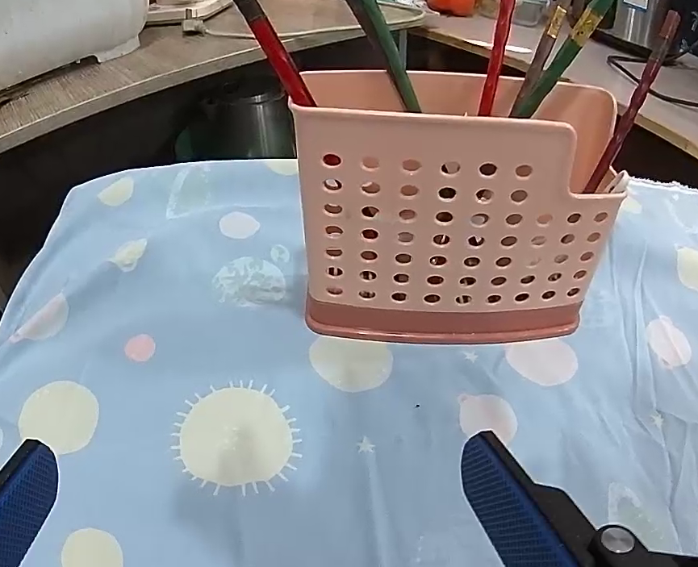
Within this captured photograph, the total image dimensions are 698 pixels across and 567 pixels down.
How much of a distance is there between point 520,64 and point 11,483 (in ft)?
2.524

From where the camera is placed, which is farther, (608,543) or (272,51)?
(272,51)

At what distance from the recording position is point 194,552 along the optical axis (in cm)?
20.5

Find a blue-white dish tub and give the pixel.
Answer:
(13, 4)

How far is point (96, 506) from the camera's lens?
0.213 meters

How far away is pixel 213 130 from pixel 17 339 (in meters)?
0.615

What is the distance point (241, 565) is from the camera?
20.2 cm

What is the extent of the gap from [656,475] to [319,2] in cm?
85.2

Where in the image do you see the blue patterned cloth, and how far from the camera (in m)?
(239, 496), 0.229 m

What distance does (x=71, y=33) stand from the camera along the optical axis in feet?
1.633

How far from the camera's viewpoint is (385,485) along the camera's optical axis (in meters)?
0.238

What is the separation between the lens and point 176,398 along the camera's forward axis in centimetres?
26.8

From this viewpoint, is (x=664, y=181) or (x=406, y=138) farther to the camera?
(x=664, y=181)

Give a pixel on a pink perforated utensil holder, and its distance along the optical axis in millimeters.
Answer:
(453,230), 255 millimeters

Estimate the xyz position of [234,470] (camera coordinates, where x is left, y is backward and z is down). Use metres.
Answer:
(0.057, -0.239, 0.097)

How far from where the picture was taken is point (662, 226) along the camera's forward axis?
36.4cm

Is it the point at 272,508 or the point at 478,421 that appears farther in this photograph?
the point at 478,421

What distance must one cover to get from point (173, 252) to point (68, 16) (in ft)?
1.294

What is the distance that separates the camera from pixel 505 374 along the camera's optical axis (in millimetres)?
289

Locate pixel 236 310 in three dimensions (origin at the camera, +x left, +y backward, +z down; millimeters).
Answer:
(73, -320, 17)
